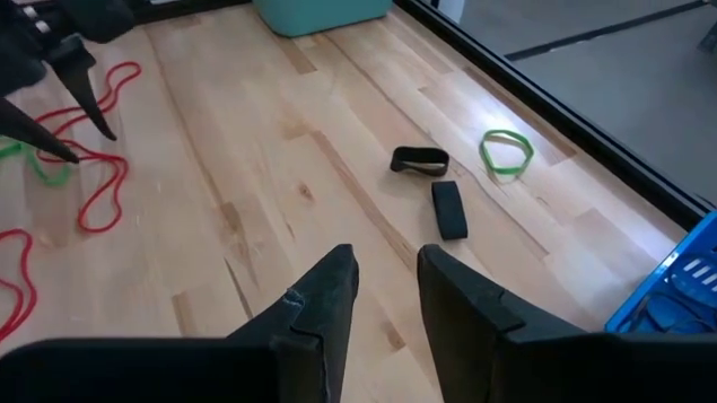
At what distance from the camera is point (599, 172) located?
1.184 ft

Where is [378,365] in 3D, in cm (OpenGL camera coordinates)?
(1.3, -10.8, -24.4)

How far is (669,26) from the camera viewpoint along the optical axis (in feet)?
7.740

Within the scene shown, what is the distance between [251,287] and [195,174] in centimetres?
12.9

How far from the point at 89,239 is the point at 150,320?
9.3cm

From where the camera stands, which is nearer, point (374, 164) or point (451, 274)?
point (451, 274)

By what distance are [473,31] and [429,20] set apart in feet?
6.512

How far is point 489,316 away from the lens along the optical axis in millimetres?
65

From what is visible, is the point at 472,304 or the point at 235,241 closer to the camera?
the point at 472,304

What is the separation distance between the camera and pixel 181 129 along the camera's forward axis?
1.214 ft

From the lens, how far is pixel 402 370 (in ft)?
0.794

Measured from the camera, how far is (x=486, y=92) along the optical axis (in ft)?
1.417

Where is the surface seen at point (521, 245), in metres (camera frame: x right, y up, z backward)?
(0.135, -0.036, -0.305)

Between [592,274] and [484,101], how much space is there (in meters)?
0.221

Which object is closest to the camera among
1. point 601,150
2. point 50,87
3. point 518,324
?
point 518,324

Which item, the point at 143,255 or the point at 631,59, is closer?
the point at 143,255

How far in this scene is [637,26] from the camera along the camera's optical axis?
7.704ft

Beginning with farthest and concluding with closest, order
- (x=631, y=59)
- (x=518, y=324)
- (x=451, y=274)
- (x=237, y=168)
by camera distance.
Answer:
(x=631, y=59) > (x=237, y=168) > (x=451, y=274) > (x=518, y=324)

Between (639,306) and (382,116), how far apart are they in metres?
0.276

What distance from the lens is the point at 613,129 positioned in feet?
5.654

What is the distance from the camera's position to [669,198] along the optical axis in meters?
0.327

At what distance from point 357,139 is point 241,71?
17.7 cm

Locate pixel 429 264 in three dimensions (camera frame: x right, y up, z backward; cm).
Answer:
(1.8, -1.6, -9.2)
